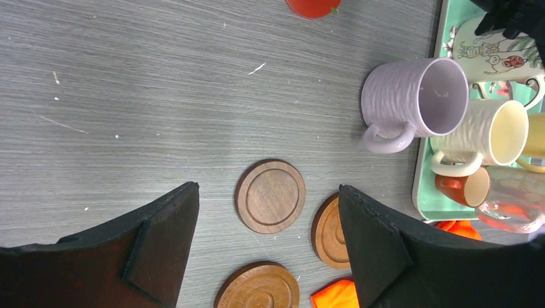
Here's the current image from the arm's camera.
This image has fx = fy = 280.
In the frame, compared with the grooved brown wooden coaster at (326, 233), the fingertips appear higher.
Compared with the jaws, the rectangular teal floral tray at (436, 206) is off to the right.
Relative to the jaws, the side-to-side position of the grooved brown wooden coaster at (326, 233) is 74 mm to the right.
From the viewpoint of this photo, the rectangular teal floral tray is 462 mm away.
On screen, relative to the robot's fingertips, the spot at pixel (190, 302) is lower.
